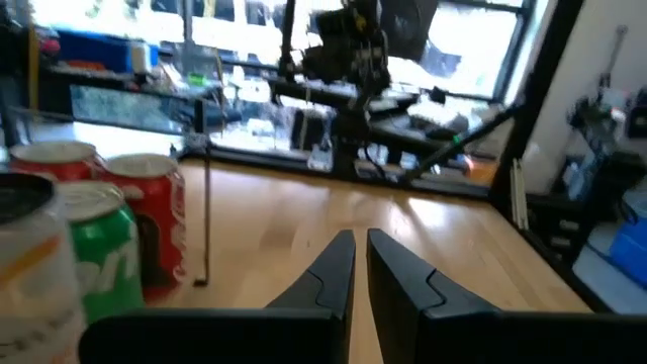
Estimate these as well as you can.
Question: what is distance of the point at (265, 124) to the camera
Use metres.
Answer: ~3.398 metres

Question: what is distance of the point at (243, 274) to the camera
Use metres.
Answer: ~0.413 metres

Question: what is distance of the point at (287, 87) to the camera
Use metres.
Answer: ~1.177 metres

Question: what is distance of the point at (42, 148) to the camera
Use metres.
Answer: ~0.263 metres

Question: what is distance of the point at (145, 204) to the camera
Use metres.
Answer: ~0.251 metres

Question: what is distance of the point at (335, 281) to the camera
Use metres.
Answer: ~0.069 metres

